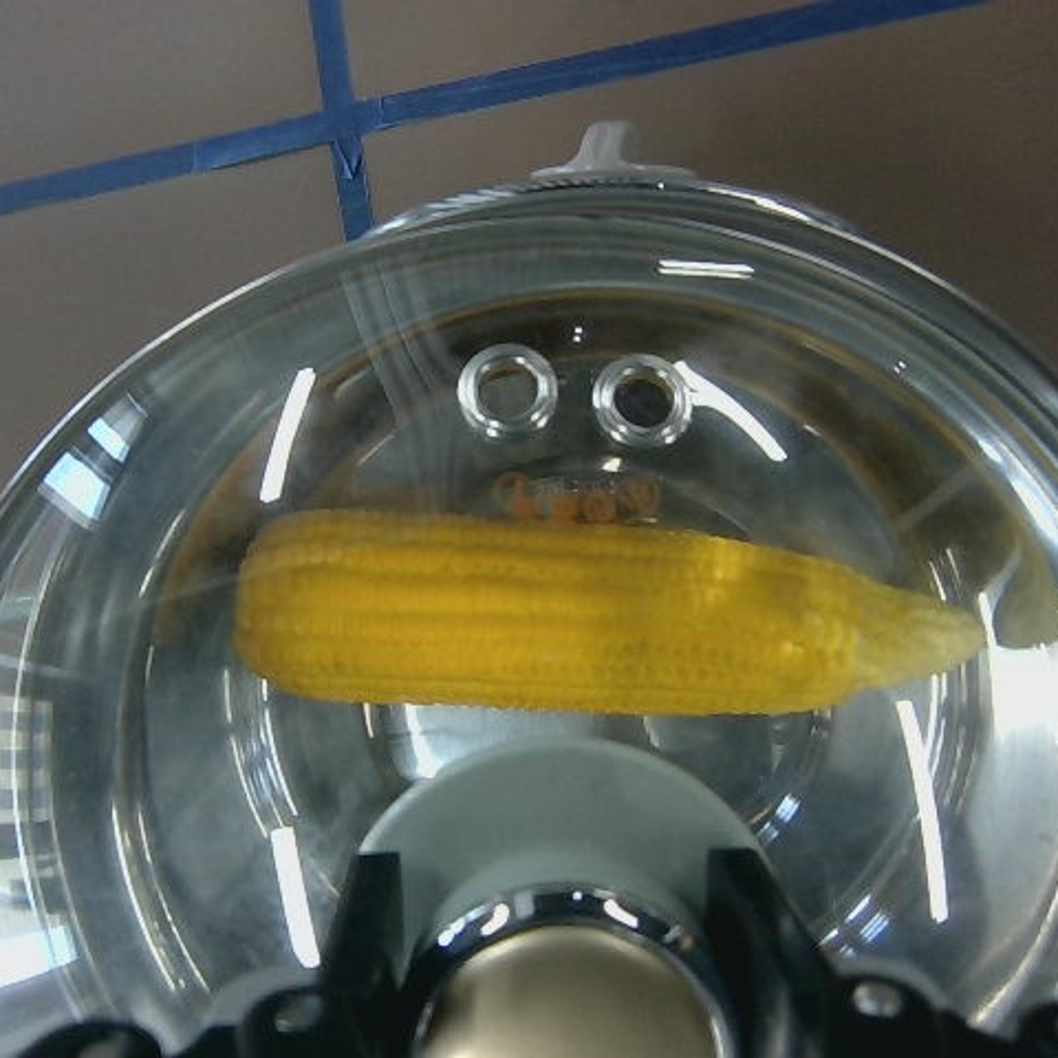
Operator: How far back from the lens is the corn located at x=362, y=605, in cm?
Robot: ~23.5 centimetres.
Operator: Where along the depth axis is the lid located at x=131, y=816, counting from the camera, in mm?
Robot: ~222 millimetres.
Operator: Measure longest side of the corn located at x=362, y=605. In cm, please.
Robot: ~17.3 centimetres.
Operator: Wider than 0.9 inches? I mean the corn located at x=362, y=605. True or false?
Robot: True.
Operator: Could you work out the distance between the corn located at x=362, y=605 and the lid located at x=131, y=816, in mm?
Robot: ~68 millimetres.
